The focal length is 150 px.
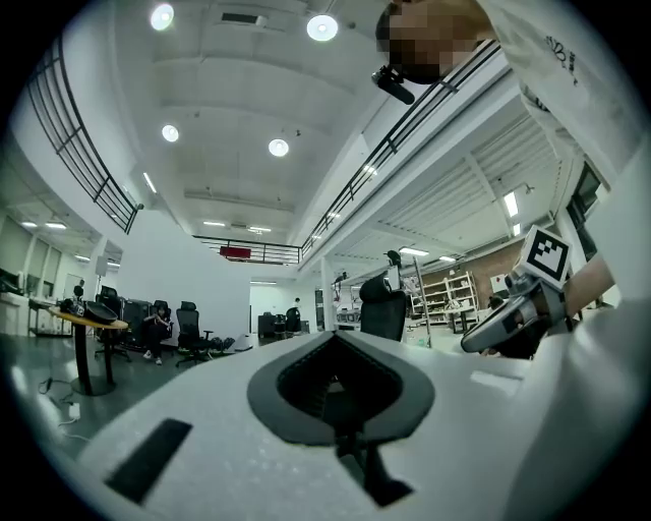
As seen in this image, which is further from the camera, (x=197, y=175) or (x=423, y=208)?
(x=197, y=175)

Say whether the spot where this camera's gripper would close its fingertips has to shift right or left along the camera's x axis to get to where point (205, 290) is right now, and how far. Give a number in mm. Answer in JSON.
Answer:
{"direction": "left", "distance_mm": 2884}

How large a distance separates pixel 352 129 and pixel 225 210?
6375 mm

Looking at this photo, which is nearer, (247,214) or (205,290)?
(205,290)

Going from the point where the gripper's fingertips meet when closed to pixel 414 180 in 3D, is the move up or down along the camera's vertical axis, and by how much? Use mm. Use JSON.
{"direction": "up", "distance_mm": 1030}

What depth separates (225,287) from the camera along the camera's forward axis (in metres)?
3.286

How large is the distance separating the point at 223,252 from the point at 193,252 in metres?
1.810

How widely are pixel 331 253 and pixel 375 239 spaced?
3.707 ft

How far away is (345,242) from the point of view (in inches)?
129.35

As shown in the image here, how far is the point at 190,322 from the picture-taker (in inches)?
82.07

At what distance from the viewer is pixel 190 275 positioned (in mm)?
2888

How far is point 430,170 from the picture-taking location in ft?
4.850

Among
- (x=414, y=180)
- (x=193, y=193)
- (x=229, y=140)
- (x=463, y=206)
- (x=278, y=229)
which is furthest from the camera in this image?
(x=278, y=229)

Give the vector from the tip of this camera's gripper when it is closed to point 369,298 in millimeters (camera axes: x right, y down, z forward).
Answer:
(258, 209, 867)

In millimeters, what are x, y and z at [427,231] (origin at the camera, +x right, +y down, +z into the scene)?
(2351, -655, 3285)

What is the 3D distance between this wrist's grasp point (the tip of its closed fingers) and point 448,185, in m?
2.785

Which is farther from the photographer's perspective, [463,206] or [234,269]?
[234,269]

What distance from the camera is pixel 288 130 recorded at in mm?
3645

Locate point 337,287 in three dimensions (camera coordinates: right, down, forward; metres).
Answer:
(0.165, 0.596, 3.153)

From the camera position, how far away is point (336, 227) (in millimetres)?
3101

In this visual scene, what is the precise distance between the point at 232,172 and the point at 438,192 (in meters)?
6.235

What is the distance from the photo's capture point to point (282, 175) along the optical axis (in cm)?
514.7

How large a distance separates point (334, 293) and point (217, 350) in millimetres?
2873

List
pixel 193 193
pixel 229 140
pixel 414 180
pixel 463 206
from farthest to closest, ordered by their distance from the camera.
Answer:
pixel 193 193
pixel 229 140
pixel 463 206
pixel 414 180

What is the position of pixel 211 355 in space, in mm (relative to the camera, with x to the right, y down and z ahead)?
(-2383, 1957, 2341)

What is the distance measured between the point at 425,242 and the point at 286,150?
164.55 inches

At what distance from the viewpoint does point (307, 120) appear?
3.426 meters
